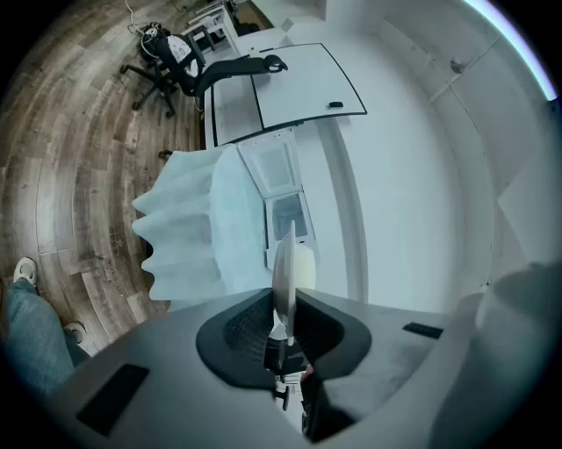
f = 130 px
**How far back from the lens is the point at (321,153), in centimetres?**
Maybe 116.5cm.

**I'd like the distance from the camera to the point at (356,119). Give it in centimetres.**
The depth is 95.6cm.

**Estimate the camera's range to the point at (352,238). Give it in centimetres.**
Looks like 120.9cm.

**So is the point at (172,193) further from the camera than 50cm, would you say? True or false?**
false

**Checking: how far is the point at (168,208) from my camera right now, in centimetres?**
Roughly 31.5cm from the viewpoint.

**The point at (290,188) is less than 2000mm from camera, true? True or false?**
true

